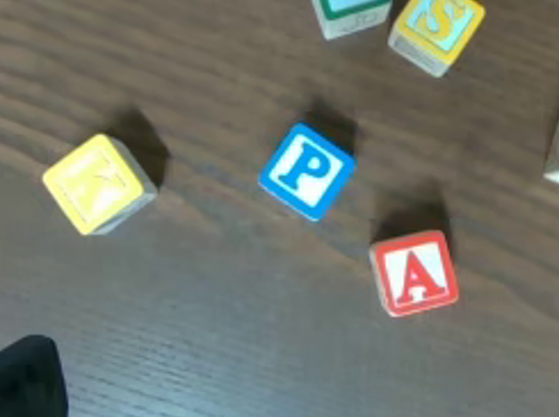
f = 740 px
(1) Is the yellow cube @ (96, 183) more than 8 cm in width? Return a boolean.
Solution: false
